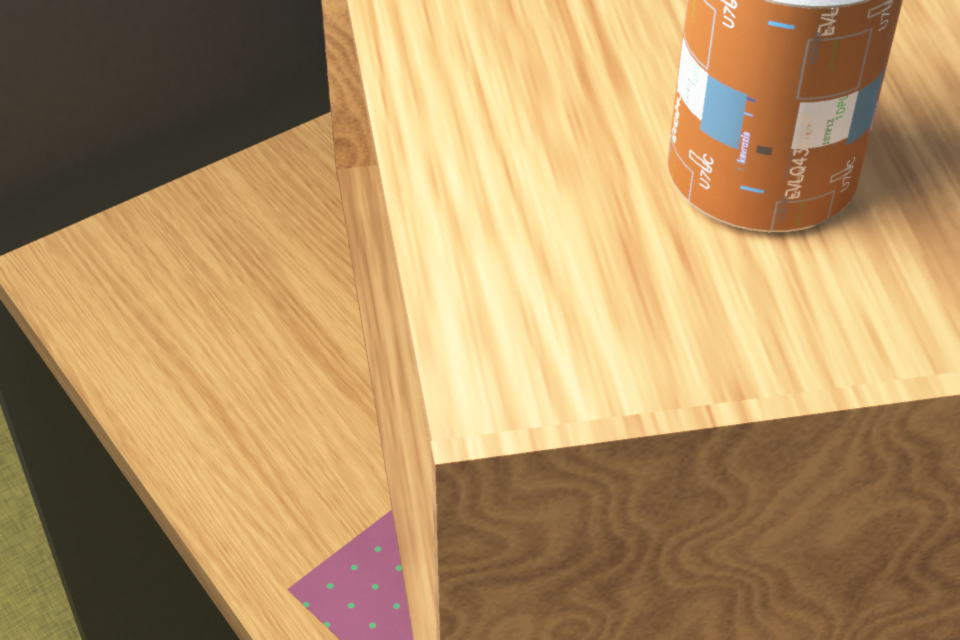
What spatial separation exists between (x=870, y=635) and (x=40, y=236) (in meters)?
0.64

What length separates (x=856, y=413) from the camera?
1.735 feet

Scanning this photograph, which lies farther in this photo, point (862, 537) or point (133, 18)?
point (133, 18)

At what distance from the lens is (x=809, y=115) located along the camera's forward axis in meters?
0.54

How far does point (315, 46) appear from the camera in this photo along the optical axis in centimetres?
109.0

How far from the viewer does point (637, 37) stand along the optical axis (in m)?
0.67

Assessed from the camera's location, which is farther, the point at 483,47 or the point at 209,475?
the point at 209,475

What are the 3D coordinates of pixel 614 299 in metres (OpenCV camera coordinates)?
(0.049, -0.007, 0.562)

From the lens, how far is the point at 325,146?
106.0 centimetres

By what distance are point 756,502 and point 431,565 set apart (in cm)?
29.4

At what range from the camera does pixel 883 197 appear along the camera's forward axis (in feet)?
1.97

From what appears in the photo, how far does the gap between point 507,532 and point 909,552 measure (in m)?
0.17

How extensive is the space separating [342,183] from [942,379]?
1.826ft

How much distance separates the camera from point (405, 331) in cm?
93.0

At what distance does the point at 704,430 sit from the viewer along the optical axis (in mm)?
521

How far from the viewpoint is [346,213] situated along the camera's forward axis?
1.00 metres

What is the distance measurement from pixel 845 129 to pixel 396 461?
0.39 m

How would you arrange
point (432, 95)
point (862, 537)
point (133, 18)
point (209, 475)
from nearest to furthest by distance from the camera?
1. point (862, 537)
2. point (432, 95)
3. point (209, 475)
4. point (133, 18)

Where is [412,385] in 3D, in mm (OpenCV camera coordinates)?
(-39, 38, 901)

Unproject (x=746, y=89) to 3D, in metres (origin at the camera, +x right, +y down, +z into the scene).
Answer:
(0.092, -0.080, 0.537)

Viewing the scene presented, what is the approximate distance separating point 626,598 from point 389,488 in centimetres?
28.2

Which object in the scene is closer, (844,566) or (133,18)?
(844,566)

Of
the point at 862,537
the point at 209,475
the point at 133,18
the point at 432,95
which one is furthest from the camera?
the point at 133,18
